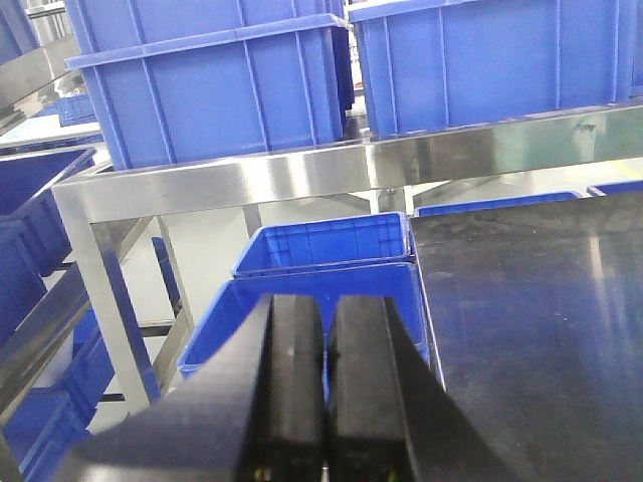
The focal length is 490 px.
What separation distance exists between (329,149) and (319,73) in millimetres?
99

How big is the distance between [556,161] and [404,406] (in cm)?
58.4

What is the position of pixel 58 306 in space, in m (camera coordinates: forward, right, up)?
(0.999, -0.501, -0.176)

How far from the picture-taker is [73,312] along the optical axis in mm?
1016

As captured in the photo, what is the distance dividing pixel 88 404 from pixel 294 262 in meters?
0.609

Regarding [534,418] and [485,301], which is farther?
[485,301]

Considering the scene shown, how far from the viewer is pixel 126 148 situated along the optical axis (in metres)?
0.691

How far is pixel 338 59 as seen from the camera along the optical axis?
70.3cm

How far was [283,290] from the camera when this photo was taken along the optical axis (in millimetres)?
1136

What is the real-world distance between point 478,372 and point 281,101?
42.7 centimetres

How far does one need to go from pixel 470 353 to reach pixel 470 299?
0.075 metres

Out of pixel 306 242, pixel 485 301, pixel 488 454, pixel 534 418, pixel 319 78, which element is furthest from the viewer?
pixel 306 242

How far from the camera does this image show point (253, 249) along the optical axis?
50.74 inches

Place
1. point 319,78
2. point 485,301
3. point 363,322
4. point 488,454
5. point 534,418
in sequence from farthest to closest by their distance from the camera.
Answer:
point 319,78, point 485,301, point 534,418, point 363,322, point 488,454

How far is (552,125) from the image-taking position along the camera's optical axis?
57.3 centimetres

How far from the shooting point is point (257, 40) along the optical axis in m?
0.622

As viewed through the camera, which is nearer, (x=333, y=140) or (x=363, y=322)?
(x=363, y=322)

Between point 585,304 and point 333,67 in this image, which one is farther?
point 333,67

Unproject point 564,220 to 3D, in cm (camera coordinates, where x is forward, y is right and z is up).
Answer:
(55.0, 28.0, -0.2)

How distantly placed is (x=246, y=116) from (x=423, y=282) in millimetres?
333

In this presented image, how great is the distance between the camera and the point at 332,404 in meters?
0.086

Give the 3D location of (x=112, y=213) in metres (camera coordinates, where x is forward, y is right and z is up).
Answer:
(0.673, -0.267, 0.007)

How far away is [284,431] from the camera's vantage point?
0.267 feet
